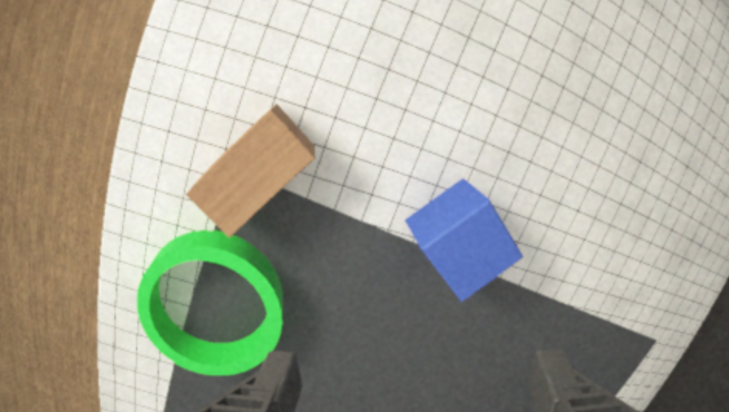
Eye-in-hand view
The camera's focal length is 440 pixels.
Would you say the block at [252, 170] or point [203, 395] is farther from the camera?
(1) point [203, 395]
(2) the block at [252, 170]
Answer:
(1)
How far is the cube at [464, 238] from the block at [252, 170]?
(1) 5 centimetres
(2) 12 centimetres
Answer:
(2)
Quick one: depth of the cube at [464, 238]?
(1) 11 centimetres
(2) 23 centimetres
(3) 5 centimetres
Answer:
(2)
